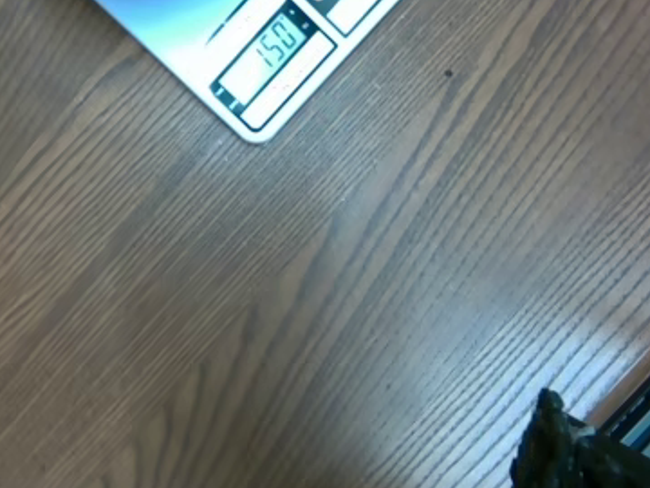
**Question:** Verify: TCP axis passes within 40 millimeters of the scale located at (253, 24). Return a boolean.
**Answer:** True

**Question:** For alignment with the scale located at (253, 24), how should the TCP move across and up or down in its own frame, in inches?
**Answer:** 0.1 inches to the right and 1.2 inches up.

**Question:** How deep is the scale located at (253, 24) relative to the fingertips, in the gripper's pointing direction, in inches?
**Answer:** 10.8 inches.

